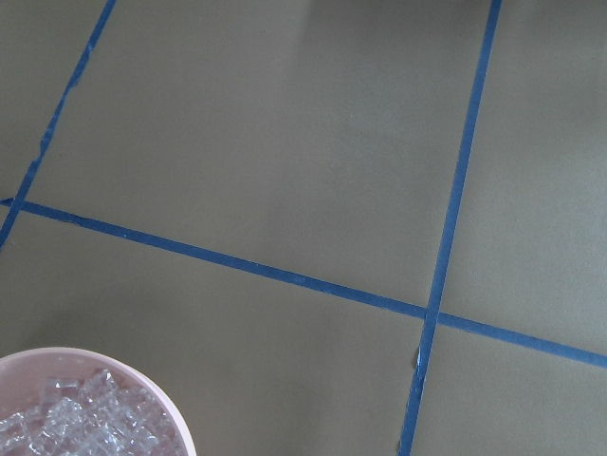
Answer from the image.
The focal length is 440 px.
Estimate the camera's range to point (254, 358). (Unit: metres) About 0.379m
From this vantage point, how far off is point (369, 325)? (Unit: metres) About 0.383m
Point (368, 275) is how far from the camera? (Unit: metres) About 0.394m
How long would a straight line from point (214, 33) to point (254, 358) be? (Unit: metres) About 0.331m
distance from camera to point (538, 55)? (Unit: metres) About 0.445m
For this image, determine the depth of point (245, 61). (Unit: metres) About 0.452m
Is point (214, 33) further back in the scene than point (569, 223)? Yep
